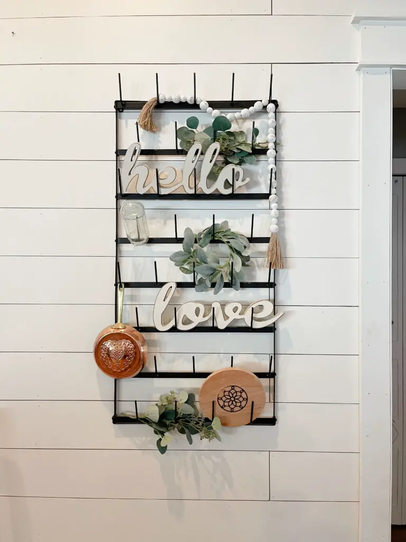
In this picture, how far from the camera is the greenery sprig at bottom of rack located at column 177, row 419 (m)? Round it.

1.7

What's the distance to the copper pan from the camera position (m)? Round it.

1.7

how far away is the clear glass cup from the camera in this shot
Report lengths in m. Round it.

1.7

From the camera, how far is the jute tassel located at column 148, row 116 (m)? Round it.

1.7

How long would a straight line from the greenery sprig at bottom of rack located at column 177, row 419 to the jute tassel located at column 148, row 116 be (m)? Round it.

1.0

please estimate depth for the white wooden bead garland
Report lengths in m. Round it.

1.7

